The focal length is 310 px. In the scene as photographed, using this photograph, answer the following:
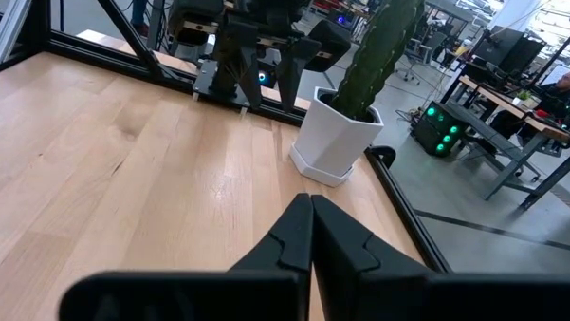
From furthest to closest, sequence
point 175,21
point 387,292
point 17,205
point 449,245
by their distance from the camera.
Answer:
point 449,245, point 17,205, point 175,21, point 387,292

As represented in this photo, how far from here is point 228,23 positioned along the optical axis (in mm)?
284

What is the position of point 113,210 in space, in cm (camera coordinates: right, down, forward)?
(-20.1, 5.8, 35.9)

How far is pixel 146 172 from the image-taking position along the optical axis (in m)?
0.43

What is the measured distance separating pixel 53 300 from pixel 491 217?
3423 mm

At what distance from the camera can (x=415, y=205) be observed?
8.339 ft

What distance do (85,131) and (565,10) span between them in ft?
16.39

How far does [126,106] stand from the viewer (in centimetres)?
54.2

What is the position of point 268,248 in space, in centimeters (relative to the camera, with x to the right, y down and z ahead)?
(-0.4, 1.9, 6.8)

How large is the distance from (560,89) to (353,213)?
3.57 meters

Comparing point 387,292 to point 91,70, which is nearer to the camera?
point 387,292

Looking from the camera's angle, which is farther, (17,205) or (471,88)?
(471,88)

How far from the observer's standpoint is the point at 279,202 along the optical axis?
485 mm

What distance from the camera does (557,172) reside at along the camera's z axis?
10.704 ft

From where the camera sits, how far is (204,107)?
2.128ft

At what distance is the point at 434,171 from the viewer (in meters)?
3.31

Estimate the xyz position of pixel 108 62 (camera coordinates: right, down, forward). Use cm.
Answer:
(-35.7, -19.9, 61.6)

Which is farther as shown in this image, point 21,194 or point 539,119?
point 539,119

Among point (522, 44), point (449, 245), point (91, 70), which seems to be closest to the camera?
point (91, 70)

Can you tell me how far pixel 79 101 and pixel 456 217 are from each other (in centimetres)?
287.0

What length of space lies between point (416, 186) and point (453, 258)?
846mm

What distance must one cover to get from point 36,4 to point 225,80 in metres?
0.35

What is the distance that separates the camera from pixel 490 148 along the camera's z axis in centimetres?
356.0
